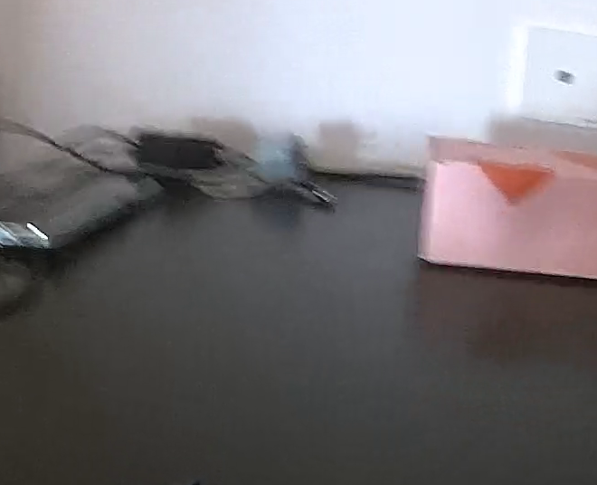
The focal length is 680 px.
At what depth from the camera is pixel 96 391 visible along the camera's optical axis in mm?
230

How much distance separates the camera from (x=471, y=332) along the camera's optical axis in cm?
28.8

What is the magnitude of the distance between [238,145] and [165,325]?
0.380 m

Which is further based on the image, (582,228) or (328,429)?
(582,228)

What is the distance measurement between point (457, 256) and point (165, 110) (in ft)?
1.235

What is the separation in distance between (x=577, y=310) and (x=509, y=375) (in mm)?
89

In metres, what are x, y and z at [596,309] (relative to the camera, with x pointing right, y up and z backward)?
(0.150, -0.032, -0.319)

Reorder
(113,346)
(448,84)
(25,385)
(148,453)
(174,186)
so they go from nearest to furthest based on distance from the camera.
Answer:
(148,453), (25,385), (113,346), (174,186), (448,84)

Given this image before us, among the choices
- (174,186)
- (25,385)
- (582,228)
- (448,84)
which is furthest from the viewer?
(448,84)

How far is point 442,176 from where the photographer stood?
1.187ft

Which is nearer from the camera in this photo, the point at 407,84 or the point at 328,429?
the point at 328,429

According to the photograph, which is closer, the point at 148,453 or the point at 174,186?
the point at 148,453

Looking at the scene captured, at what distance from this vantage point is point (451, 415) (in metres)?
0.219

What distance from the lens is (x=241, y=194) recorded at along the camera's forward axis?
52.1 cm

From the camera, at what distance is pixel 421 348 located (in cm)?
27.0

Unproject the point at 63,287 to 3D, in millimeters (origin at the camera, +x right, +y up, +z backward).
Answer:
(-119, -19, -328)

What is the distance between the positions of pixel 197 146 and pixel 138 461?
398 millimetres

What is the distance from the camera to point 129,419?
213 millimetres

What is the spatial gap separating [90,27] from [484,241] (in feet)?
1.520

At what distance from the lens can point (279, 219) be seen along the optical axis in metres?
0.462

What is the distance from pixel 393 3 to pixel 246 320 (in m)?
0.403

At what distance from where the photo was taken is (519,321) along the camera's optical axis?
299 millimetres

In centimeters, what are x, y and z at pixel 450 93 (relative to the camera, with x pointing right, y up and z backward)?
(13.5, 13.9, -60.3)
